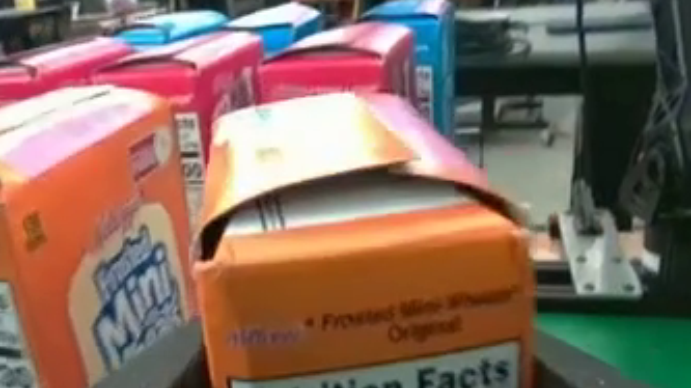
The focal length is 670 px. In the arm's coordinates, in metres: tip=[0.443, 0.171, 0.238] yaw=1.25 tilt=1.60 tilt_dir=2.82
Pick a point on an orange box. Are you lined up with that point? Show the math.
Orange box: pixel (364, 270)
Going straight down, the gripper lands at: (356, 345)
Offset right in the image ≈ 0.001 m
Offset up in the image ≈ -0.027 m, after correcting for the viewing angle (in raw pixels, the point is above the landing spot)
Image right, in the arm's axes = (cos(yaw), sin(yaw)) = (cos(1.25), sin(1.25)) = (0.315, 0.949)
Image up, in the arm's axes = (-sin(yaw), cos(yaw)) = (-0.949, 0.315)
Move = offset right × image right + offset up × image up = 0.001 × (0.315, 0.949) + (-0.027) × (-0.949, 0.315) = (0.026, -0.008) m
Target = tip + move = (0.443, 0.171) + (0.026, -0.008) = (0.469, 0.163) m
Distance to move = √(0.026² + (-0.008)²) = 0.027 m
Lined up (within 0.02 m)? 0.027 ≥ 0.02, so no
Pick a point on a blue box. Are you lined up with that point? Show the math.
Blue box: pixel (424, 13)
Going straight down, the gripper lands at: (356, 345)
Offset right in the image ≈ 0.053 m
Offset up in the image ≈ 0.216 m
Image right, in the arm's axes = (cos(yaw), sin(yaw)) = (cos(1.25), sin(1.25)) = (0.315, 0.949)
Image up, in the arm's axes = (-sin(yaw), cos(yaw)) = (-0.949, 0.315)
Move = offset right × image right + offset up × image up = 0.053 × (0.315, 0.949) + 0.216 × (-0.949, 0.315) = (-0.188, 0.118) m
Target = tip + move = (0.443, 0.171) + (-0.188, 0.118) = (0.255, 0.289) m
Distance to move = √((-0.188)² + 0.118²) = 0.222 m
Lined up (within 0.02 m)? 0.222 ≥ 0.02, so no
